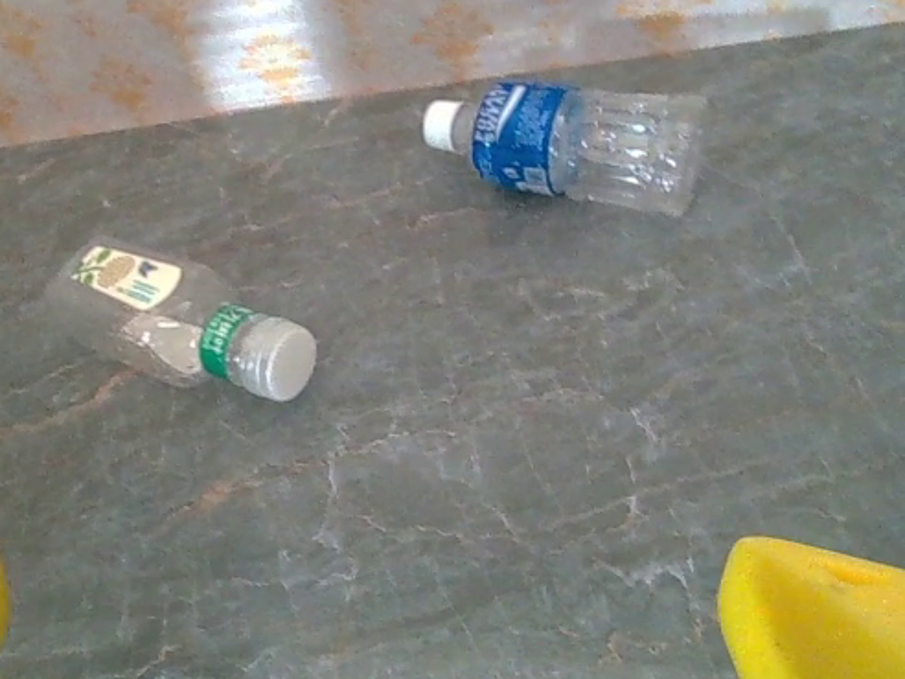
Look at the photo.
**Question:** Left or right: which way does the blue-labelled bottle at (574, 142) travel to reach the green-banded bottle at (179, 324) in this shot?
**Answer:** left

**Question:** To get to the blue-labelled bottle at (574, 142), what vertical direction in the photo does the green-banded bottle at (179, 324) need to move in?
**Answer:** up

